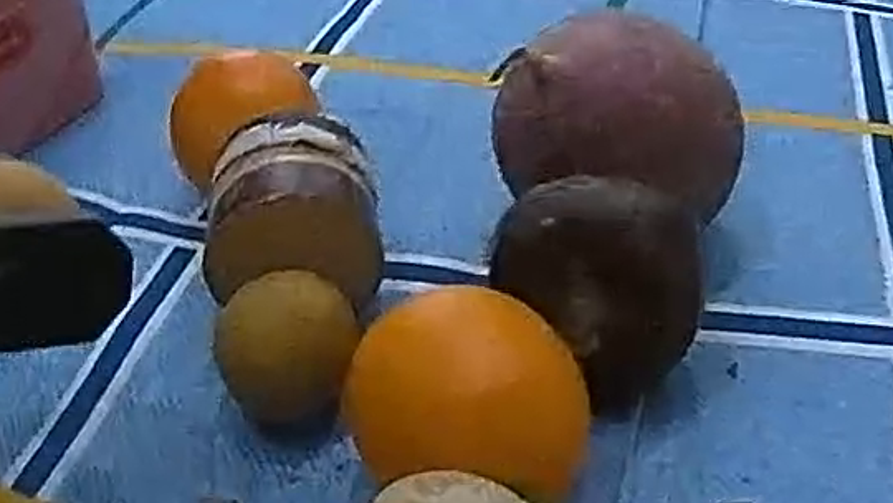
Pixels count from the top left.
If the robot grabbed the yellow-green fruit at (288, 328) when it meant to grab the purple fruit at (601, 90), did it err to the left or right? left
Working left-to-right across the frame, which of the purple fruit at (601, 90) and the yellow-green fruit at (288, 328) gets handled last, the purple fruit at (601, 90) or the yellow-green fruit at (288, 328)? the purple fruit
